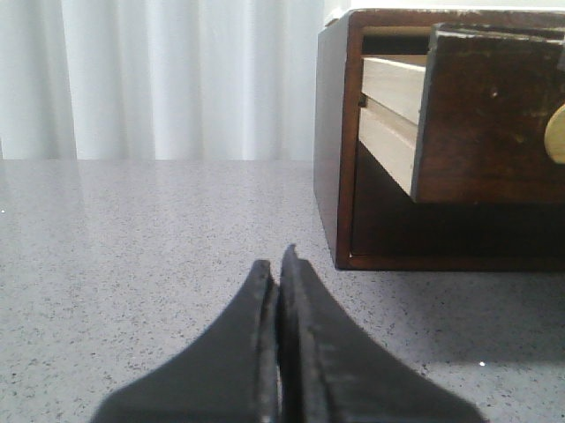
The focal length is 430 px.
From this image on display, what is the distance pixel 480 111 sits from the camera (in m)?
0.19

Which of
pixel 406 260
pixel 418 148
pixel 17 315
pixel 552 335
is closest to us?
pixel 418 148

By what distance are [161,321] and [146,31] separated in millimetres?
566

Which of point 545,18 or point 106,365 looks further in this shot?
point 545,18

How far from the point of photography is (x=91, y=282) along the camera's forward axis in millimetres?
356

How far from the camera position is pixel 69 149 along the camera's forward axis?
0.79 m

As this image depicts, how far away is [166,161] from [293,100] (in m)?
0.25

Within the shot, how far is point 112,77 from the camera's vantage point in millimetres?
743

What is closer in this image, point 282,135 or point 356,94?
point 356,94

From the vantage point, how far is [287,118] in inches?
30.56

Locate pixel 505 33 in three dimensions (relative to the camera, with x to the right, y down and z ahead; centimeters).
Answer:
(9.3, -6.6, 18.2)

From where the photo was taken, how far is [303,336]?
7.6 cm

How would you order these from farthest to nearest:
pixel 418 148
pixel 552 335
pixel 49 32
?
pixel 49 32
pixel 552 335
pixel 418 148

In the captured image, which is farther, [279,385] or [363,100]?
[363,100]

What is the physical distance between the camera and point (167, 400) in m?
0.05

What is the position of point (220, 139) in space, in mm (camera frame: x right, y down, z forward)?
(-114, -95, 785)

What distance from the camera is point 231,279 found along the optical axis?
359 mm

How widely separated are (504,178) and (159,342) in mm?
222

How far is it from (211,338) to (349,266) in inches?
12.22

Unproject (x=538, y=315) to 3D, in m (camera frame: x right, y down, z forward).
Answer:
(0.181, 0.088, 0.310)

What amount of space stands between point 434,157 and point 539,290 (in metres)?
0.22

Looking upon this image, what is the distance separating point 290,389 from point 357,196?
0.930ft

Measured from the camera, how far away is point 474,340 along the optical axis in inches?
11.10
